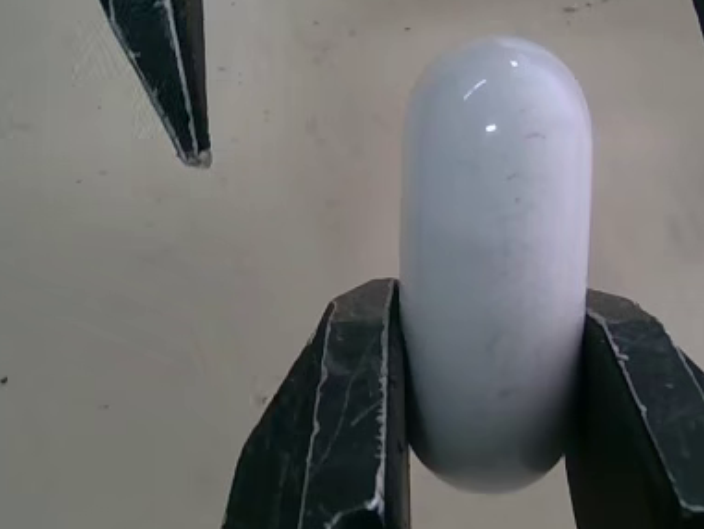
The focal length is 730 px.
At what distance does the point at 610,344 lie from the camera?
73 mm

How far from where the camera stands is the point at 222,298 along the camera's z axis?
14.4cm

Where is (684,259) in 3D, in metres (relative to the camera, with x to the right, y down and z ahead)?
(0.068, -0.001, 0.141)

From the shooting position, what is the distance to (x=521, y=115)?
72 mm

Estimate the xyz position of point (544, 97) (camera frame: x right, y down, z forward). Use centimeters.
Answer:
(2.0, -1.7, 7.3)

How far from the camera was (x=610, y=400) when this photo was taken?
69 millimetres

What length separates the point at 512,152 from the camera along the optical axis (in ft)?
0.234

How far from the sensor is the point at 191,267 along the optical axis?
0.477ft

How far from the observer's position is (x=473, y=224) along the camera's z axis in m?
0.073

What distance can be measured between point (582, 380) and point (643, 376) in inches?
0.44

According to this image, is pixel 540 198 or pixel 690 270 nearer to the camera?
pixel 540 198

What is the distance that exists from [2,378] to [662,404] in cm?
12.1

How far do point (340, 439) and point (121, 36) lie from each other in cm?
5.6

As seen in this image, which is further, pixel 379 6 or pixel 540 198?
pixel 379 6

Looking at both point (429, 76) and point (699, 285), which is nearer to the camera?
point (429, 76)

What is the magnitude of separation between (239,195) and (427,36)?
0.177 feet

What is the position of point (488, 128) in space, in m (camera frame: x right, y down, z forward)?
(0.014, -0.014, 0.072)

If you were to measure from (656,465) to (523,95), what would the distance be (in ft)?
0.123

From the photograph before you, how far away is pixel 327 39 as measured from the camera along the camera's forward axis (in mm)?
157

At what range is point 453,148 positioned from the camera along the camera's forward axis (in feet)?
0.240
